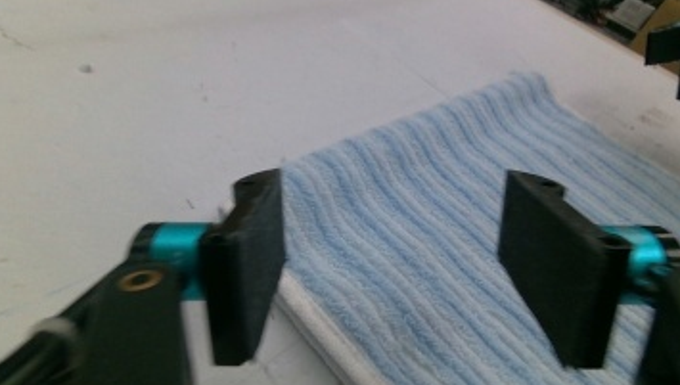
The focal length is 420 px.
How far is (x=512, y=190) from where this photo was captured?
0.331 feet

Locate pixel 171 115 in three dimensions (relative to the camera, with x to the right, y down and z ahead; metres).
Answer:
(-0.081, -0.037, 0.201)

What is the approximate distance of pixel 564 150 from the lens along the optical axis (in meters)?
0.266

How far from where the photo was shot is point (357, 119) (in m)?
0.236

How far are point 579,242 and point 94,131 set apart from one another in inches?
7.43

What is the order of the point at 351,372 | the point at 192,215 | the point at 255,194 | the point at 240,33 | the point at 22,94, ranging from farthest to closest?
the point at 240,33 > the point at 22,94 > the point at 192,215 > the point at 351,372 > the point at 255,194

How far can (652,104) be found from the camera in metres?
0.371

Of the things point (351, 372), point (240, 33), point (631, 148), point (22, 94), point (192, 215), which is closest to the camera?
point (351, 372)

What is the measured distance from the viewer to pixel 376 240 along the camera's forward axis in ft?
0.583

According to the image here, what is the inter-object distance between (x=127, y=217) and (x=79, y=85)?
88 mm

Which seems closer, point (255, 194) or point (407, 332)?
point (255, 194)

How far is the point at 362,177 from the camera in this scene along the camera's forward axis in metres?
0.197

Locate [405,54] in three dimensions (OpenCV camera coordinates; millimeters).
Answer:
(49, -104, 310)

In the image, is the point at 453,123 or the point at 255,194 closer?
the point at 255,194

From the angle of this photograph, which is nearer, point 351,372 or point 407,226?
point 351,372

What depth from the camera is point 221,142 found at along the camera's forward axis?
19.7 centimetres

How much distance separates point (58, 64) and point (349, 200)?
0.159 meters

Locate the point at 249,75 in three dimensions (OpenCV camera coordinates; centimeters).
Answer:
(-5.2, -6.8, 24.1)

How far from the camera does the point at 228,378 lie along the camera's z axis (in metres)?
0.127

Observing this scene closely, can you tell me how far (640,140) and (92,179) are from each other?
1.194 feet

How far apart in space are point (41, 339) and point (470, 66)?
1.068 ft

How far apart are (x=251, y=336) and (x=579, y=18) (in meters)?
3.665

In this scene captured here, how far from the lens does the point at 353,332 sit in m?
0.144
